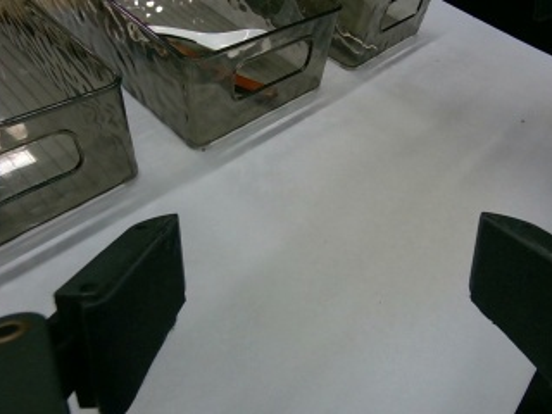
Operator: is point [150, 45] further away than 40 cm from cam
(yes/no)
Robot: no
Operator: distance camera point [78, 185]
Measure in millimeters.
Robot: 233 mm
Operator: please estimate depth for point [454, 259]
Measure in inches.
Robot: 10 in
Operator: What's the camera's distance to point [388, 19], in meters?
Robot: 0.39 m
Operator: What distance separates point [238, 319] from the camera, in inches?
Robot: 8 in
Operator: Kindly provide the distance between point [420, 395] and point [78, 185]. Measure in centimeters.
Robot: 23 cm
